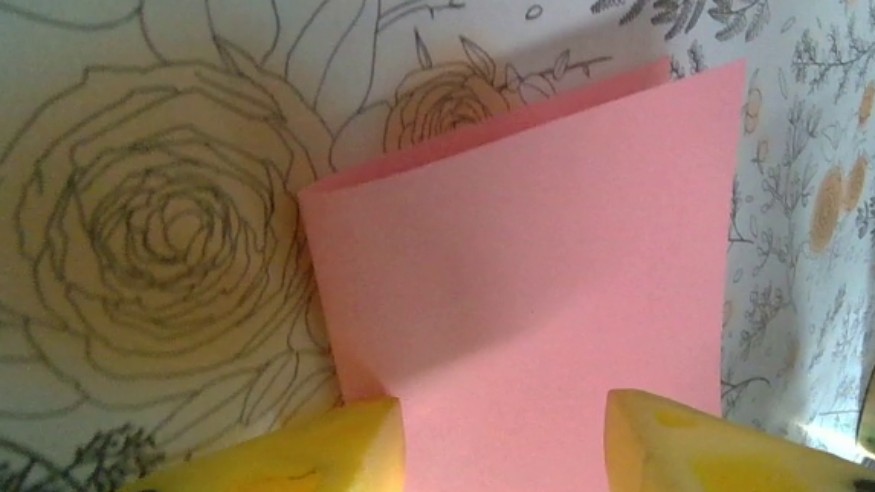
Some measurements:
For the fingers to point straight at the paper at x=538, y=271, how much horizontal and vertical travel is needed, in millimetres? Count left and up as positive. (-6, 14)
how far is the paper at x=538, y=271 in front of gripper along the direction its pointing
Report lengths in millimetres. 22
